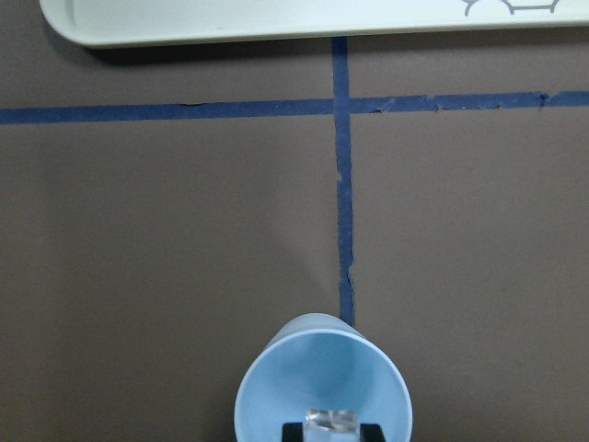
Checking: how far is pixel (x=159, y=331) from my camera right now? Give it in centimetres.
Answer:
26.7 centimetres
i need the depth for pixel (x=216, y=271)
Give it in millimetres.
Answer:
267 millimetres
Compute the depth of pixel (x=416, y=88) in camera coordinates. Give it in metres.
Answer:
0.266 metres
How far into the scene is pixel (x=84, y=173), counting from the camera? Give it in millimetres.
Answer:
267 millimetres
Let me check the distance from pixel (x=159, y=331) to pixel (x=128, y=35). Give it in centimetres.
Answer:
18.5 centimetres
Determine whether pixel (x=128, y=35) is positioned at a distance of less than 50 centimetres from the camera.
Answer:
Yes
